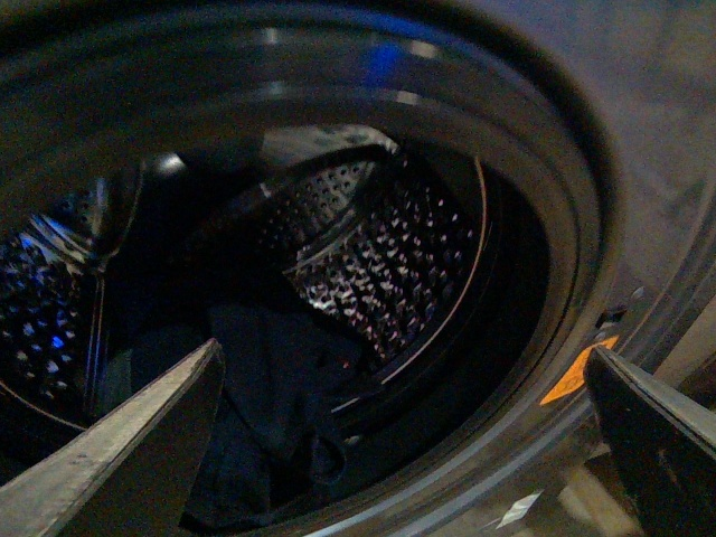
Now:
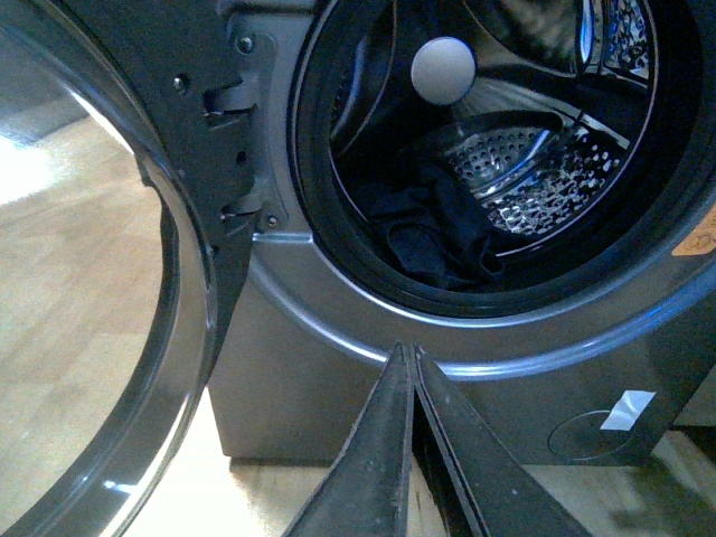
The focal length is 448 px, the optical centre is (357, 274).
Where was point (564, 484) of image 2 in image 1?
out of view
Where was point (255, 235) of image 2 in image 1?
out of view
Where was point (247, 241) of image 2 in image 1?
out of view
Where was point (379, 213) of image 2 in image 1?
hidden
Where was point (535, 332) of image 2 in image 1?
[409, 511]
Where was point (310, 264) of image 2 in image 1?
out of view
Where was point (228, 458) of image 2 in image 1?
out of view
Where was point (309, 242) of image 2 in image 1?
out of view
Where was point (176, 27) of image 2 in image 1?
out of view
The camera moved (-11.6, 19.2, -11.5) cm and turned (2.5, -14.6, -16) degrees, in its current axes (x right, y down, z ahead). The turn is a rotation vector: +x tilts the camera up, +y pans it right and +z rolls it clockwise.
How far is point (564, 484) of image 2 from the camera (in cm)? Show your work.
Same point in image 1: out of view, so can't triangulate
Estimated depth ≈ 64.3 cm
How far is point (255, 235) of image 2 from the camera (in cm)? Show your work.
Same point in image 1: out of view, so can't triangulate
Estimated depth ≈ 43.2 cm
